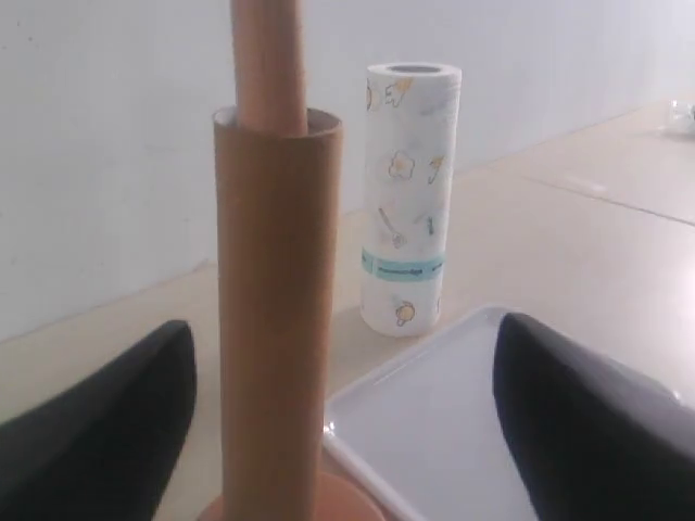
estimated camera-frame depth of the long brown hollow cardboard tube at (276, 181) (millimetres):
192
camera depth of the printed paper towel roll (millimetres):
434
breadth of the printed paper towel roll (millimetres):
76
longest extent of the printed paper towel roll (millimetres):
253
